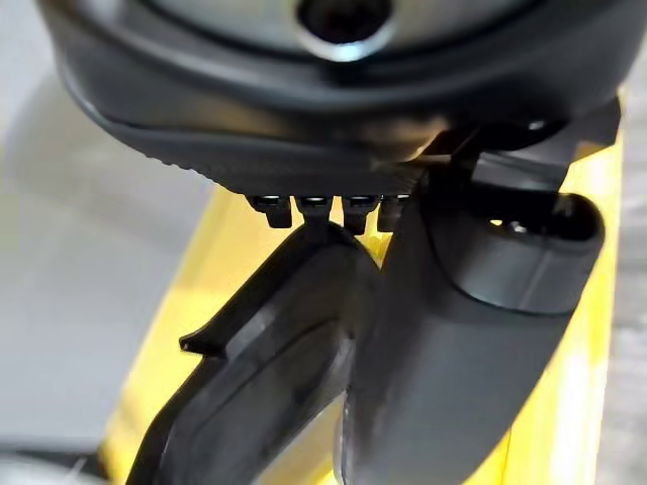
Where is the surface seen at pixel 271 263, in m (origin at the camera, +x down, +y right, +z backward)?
(0.007, -0.042, -0.191)

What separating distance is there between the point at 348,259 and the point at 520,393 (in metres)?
0.14

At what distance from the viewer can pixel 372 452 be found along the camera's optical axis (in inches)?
3.15

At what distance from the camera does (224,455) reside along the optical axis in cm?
17.2

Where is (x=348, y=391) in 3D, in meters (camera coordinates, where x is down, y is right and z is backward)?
(0.040, 0.003, -0.088)

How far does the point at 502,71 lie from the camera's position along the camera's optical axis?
0.04 metres

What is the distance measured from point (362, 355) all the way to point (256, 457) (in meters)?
0.14

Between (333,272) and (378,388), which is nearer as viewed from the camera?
(378,388)

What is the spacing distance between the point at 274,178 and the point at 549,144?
0.207ft

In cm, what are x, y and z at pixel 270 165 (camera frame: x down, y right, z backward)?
(-2.0, -1.5, -7.0)

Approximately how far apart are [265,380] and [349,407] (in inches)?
4.09

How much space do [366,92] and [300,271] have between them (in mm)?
146

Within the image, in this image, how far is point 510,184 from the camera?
0.05m

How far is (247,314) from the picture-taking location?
0.18 meters

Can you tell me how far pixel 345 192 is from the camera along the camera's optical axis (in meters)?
0.10

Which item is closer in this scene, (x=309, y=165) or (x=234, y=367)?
(x=309, y=165)

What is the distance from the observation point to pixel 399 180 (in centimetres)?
7.8

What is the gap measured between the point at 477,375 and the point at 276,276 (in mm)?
139

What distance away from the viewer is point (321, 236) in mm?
186

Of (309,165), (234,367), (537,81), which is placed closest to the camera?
(537,81)

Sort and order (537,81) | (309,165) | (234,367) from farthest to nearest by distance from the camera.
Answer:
(234,367) → (309,165) → (537,81)

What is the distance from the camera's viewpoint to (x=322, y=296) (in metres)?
0.18

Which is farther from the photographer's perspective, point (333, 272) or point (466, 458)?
point (333, 272)
